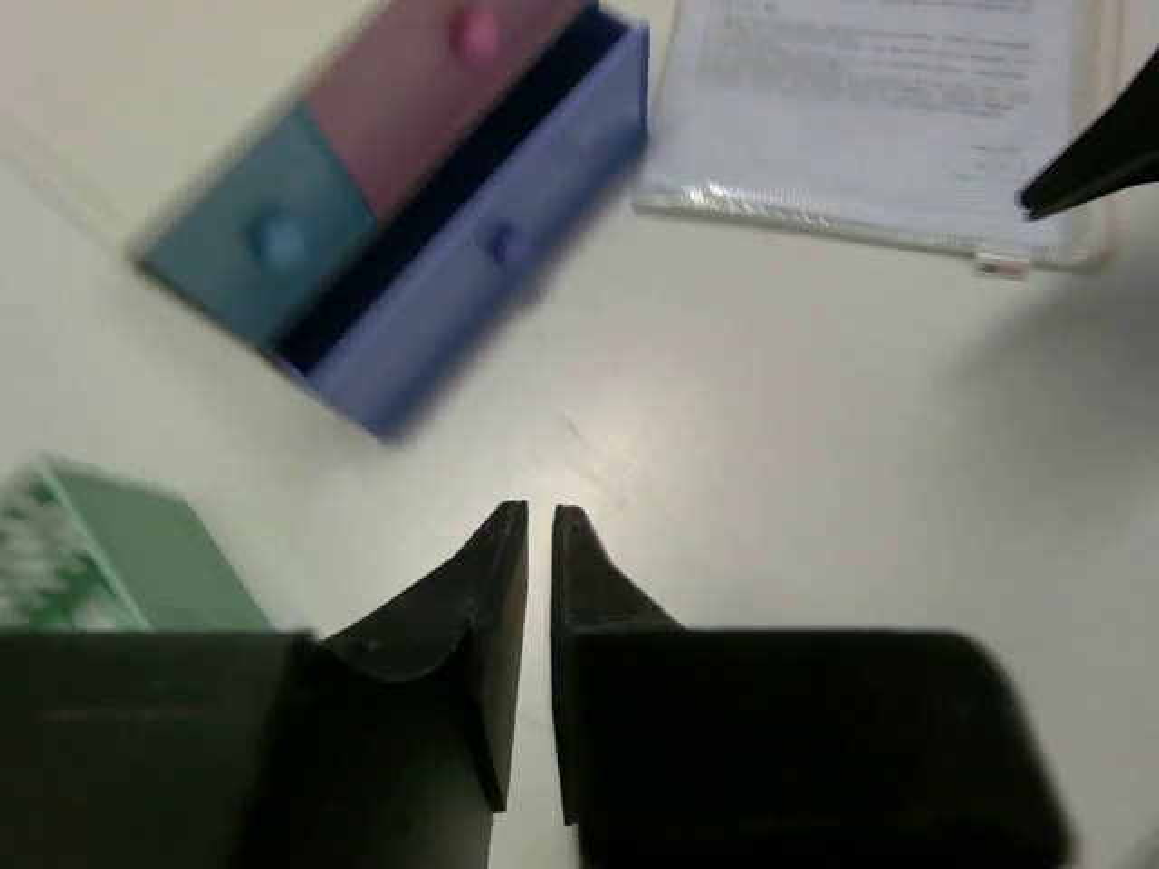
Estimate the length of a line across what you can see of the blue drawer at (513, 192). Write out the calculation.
Actual span ≈ 22.3 cm
Opposite edges: (321, 397), (648, 48)
Span in pixels = sqrt((648 - 321)^2 + (397 - 48)^2) = 478 px
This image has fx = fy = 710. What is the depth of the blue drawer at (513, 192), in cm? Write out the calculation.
Depth = focal length * actual span / span in pixels = 710 * 22.3 / 478 = 33.1 cm
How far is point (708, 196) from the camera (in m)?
0.379
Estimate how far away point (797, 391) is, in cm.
34.8
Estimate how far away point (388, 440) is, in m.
0.365
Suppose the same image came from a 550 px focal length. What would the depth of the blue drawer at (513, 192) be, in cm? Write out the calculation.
Depth = focal length * actual span / span in pixels = 550 * 22.3 / 478 = 25.7 cm
